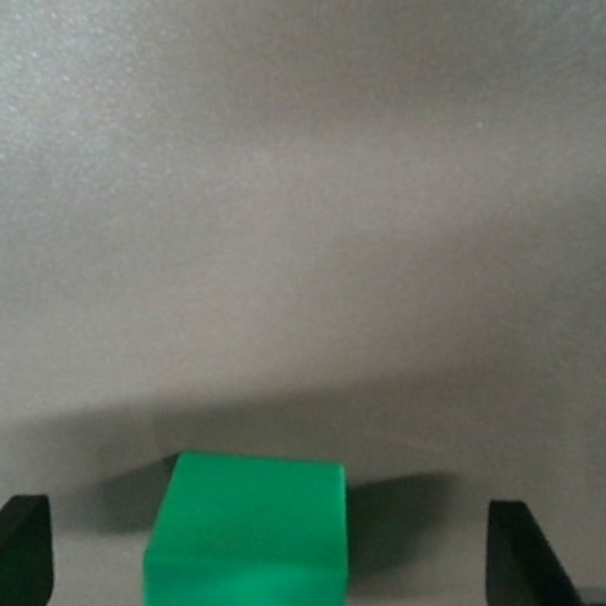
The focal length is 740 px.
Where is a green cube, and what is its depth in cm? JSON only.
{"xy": [245, 555], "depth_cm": 12.7}
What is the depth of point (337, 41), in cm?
13.0
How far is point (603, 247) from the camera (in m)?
0.138
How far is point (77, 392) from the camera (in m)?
0.149
